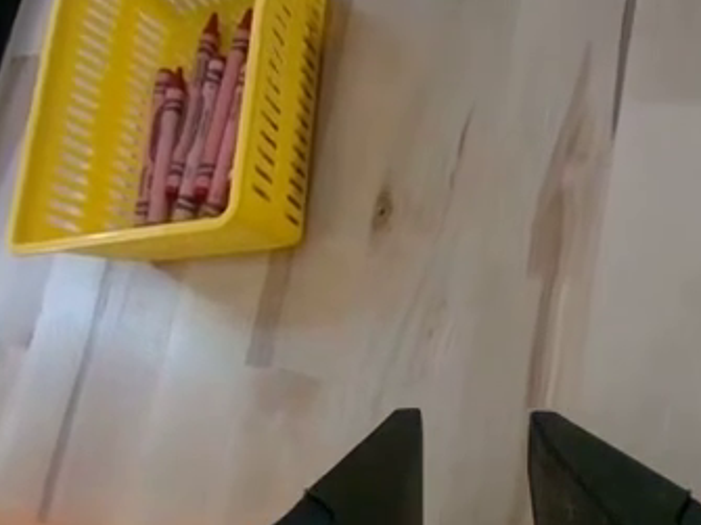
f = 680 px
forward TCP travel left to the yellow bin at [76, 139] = 20.0 centimeters
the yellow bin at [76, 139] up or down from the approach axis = up
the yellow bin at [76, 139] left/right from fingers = 15.6 centimeters left
